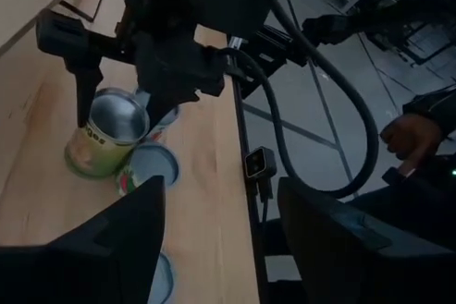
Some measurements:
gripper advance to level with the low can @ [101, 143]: 190 mm.
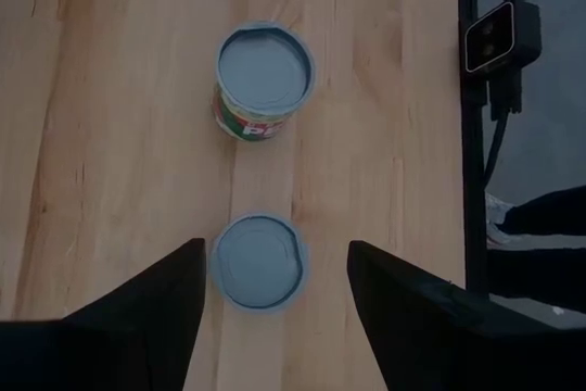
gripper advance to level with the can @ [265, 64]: 148 mm.
